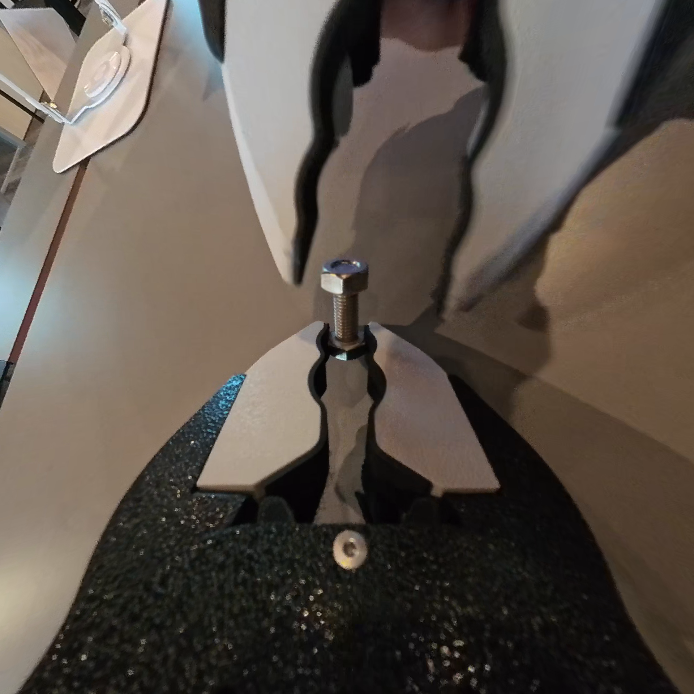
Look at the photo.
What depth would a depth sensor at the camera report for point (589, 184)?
0.125 m

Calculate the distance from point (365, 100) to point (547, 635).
0.250 m

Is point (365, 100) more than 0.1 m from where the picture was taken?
Yep

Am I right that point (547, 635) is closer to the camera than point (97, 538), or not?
Yep

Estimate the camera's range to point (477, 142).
0.068 m

